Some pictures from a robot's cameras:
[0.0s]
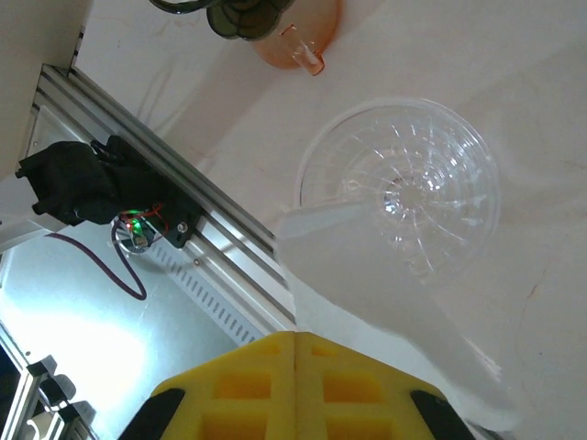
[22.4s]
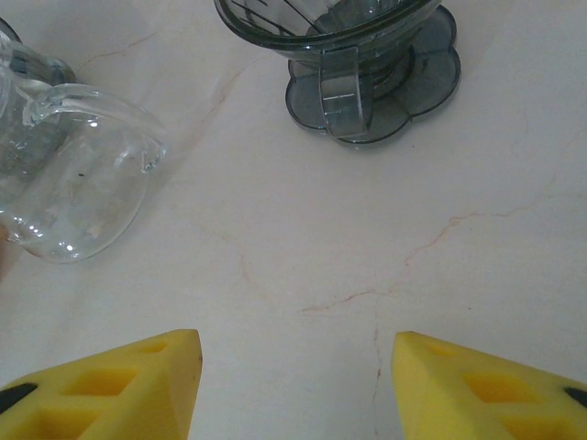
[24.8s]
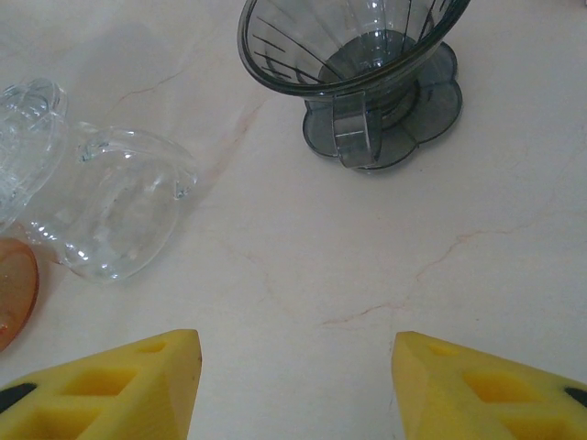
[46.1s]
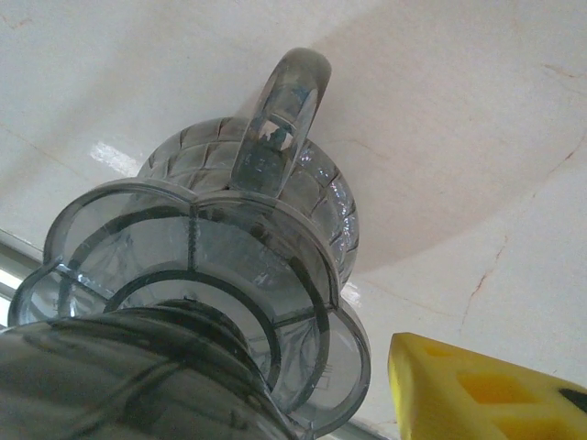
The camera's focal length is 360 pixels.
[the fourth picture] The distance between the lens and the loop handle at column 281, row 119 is 10cm.
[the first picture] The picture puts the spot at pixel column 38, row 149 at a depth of 63cm.
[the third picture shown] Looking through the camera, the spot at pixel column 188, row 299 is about 23cm away.
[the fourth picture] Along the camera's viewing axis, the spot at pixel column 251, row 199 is 9cm out.
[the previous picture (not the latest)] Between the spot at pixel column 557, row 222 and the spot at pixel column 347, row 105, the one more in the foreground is the spot at pixel column 347, row 105.
